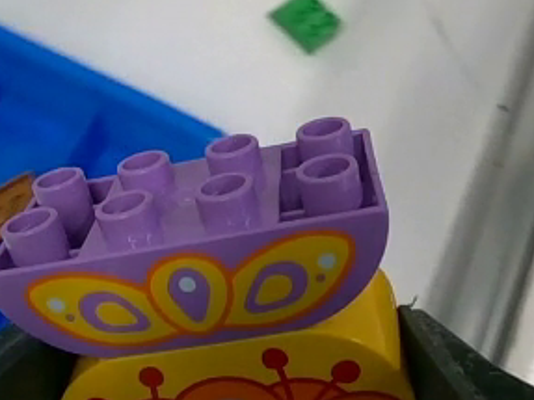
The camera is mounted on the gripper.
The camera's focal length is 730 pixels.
the depth move for the purple lego at (242, 242) to reach the green brick at (306, 19), relative to the camera, is farther
Toward the green brick at (306, 19), the purple lego at (242, 242) must move in the image in this vertical direction: up.
